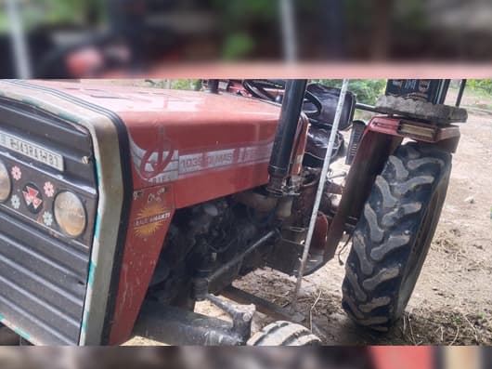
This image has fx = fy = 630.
**Give me the range from the camera to the metal rod at (320, 193).**
3.35 m

**From the camera's point of view, is the round headlight lens at (70, 214) or the exhaust pipe at (286, 135) farther away?**
The exhaust pipe

**what depth is the license plate at (32, 151) at**
2.30 m

